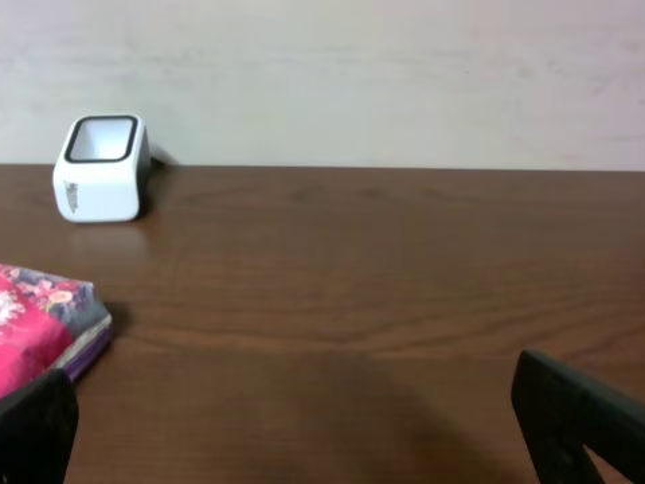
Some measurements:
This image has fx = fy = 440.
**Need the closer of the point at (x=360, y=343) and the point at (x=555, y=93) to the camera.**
point at (x=360, y=343)

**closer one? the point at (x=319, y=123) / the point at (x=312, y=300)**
point at (x=312, y=300)

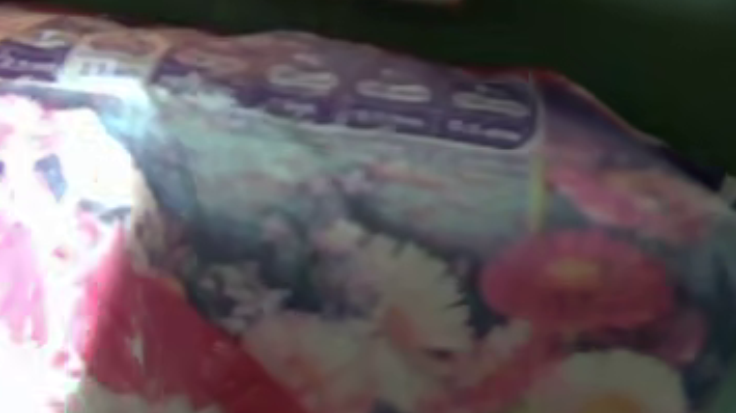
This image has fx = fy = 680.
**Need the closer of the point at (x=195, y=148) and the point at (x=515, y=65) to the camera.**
point at (x=195, y=148)

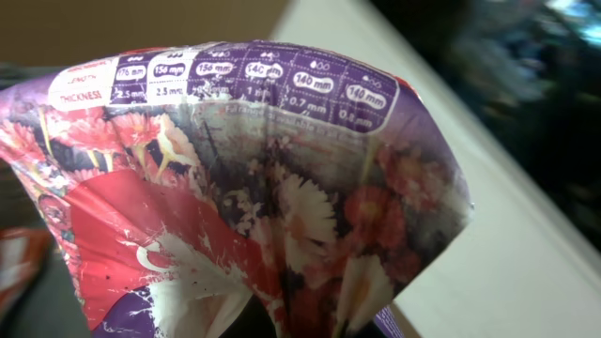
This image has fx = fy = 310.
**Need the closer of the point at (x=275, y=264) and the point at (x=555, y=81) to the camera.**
point at (x=275, y=264)

